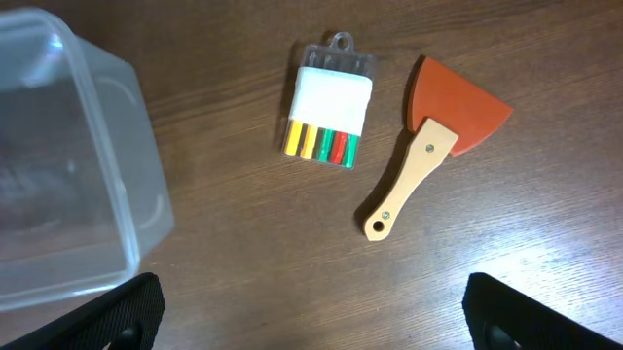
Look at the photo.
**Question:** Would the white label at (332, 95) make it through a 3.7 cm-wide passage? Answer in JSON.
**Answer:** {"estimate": false}

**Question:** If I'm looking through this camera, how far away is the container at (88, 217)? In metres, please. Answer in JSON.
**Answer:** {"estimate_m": 0.345}

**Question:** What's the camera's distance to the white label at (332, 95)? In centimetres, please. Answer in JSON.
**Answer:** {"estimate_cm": 29.8}

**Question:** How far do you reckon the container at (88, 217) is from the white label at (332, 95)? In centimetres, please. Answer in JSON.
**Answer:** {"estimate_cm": 29.6}

